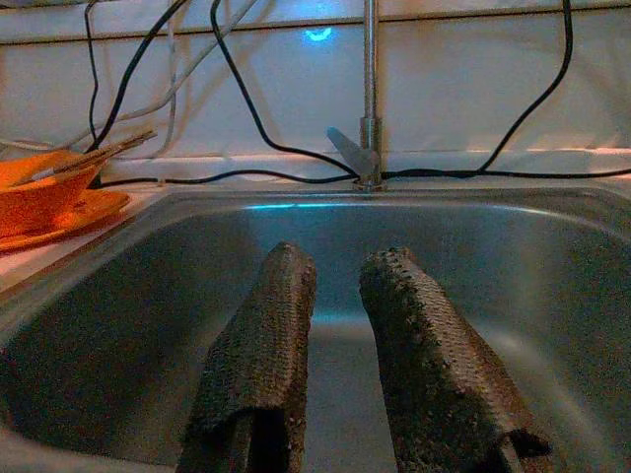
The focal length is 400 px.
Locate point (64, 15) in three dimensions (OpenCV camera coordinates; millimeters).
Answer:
(-313, -274, 497)

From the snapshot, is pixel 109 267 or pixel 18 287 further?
pixel 109 267

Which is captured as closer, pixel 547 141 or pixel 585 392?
pixel 585 392

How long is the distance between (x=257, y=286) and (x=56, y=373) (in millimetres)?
269

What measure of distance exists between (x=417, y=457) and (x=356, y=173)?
1.559 feet

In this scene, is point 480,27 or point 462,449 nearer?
point 462,449

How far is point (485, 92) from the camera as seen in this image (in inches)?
19.11

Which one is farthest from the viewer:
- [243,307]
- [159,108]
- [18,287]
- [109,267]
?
[159,108]

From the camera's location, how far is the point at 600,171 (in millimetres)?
497

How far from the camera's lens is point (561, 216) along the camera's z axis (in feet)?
1.312

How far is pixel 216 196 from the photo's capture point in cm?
50.5

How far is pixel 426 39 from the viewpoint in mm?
469

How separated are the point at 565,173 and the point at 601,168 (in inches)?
1.69

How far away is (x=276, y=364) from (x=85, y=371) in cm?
31.2

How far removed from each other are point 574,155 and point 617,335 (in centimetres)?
26.1

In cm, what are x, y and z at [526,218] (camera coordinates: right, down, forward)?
(23.1, -1.5, 42.1)

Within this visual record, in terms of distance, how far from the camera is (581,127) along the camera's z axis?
49.4cm

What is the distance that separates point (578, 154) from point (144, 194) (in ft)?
1.856

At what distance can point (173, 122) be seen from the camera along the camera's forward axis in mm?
548

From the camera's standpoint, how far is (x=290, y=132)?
20.84 inches

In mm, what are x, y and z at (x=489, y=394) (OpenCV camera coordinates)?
(26, 24, 57)

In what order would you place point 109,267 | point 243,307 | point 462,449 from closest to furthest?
1. point 462,449
2. point 243,307
3. point 109,267

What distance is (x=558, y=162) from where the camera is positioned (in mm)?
504
